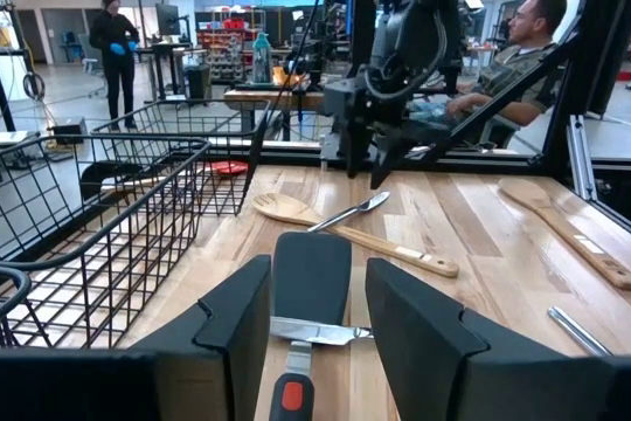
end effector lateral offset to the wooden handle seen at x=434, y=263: 132 millimeters right
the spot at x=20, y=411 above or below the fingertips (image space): below
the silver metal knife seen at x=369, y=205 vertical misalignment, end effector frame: 108 millimeters down
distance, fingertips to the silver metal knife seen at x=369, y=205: 414 millimeters
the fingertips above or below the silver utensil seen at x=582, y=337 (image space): above
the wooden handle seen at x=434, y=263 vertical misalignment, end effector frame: 120 millimeters down
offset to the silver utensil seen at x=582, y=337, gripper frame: 215 millimeters right, 133 millimeters down, 143 millimeters forward
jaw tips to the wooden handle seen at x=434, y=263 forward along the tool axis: 241 millimeters
